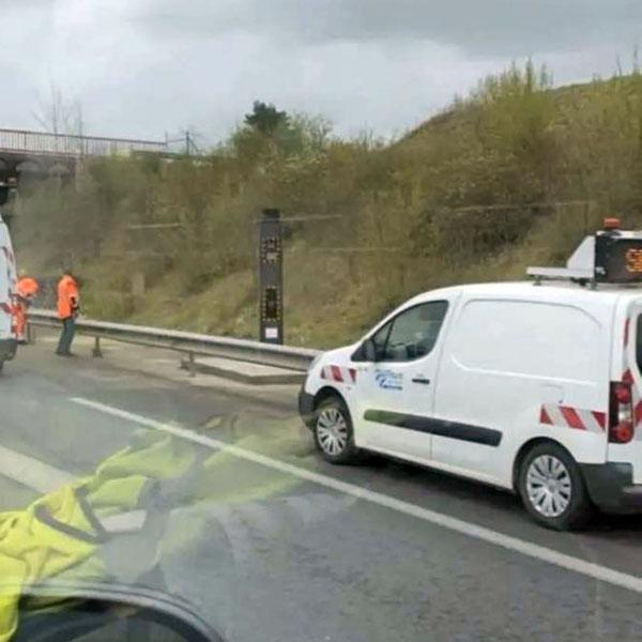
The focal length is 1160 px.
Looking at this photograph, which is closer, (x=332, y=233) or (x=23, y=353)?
(x=23, y=353)

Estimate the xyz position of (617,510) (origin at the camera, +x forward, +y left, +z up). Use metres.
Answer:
(7.17, -1.84, -1.18)

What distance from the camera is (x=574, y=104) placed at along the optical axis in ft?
71.1

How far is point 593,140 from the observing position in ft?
62.3

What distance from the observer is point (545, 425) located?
7500 mm

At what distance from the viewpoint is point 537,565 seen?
645 centimetres

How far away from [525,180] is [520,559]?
15.2 m

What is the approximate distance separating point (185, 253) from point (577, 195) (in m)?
13.4

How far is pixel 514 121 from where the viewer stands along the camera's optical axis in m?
21.6

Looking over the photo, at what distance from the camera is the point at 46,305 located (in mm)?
30000

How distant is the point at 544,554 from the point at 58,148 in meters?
30.0

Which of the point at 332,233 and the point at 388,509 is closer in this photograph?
the point at 388,509

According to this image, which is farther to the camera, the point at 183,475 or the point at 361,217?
the point at 361,217

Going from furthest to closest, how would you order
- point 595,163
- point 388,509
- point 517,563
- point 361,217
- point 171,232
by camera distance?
point 171,232
point 361,217
point 595,163
point 388,509
point 517,563

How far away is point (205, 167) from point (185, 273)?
330 centimetres

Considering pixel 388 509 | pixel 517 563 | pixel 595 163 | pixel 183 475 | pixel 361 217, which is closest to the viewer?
pixel 183 475

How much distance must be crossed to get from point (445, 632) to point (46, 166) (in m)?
33.1

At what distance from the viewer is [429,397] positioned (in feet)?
27.8

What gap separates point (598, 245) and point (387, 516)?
7.46 ft

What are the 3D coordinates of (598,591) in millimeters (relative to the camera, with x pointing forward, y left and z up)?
(5973, -1436, -1397)

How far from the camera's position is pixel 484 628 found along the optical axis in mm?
5301

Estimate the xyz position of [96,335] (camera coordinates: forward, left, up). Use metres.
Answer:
(18.78, 3.64, -0.23)

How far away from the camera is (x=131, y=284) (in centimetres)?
3184
